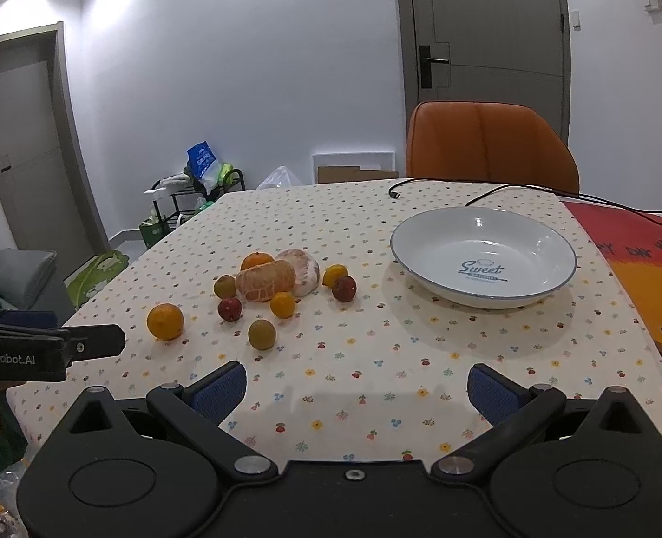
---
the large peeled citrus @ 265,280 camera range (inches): 14.3
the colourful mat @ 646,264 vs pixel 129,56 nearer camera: colourful mat @ 646,264
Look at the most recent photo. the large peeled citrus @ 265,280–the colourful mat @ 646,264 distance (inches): 20.3
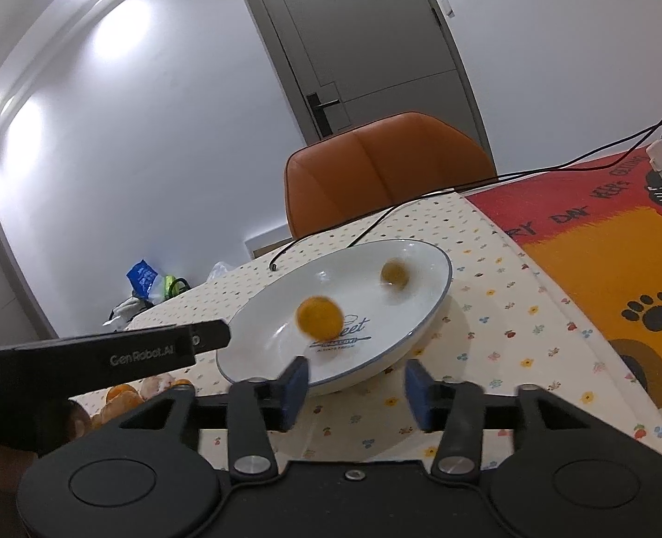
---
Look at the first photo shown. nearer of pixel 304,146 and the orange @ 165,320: orange @ 165,320
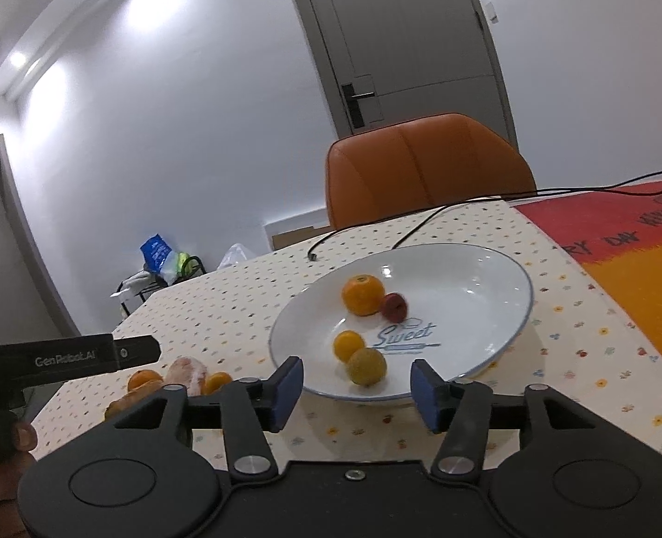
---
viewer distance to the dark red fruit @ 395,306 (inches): 11.4
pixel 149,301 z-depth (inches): 24.7
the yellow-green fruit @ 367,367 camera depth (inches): 9.0
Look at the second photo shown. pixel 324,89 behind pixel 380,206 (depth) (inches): 32.3
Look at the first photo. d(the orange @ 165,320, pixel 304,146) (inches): 68.9
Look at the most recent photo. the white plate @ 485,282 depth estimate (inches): 10.9
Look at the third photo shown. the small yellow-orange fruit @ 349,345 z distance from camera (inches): 10.0
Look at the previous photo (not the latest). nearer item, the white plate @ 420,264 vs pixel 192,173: white plate @ 420,264
